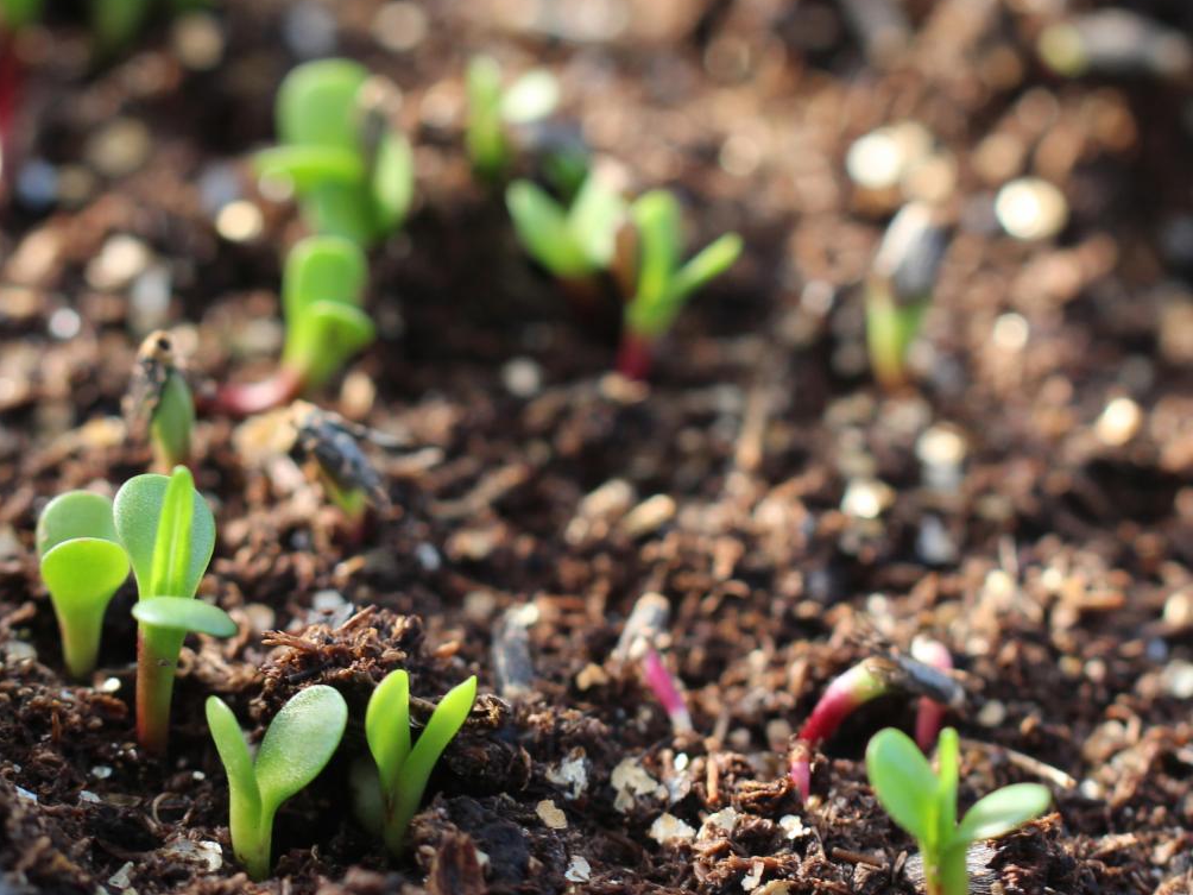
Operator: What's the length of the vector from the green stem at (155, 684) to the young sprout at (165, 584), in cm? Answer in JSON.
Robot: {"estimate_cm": 1.1}
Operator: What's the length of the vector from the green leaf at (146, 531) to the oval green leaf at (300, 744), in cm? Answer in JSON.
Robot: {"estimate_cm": 2.3}
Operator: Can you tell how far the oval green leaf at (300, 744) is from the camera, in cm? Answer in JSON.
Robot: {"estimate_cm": 19.7}
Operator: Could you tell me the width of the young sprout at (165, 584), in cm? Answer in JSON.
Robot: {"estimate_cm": 0.8}
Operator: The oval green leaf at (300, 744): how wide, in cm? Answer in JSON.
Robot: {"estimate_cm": 0.6}
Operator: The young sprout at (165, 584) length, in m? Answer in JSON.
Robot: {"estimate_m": 0.025}
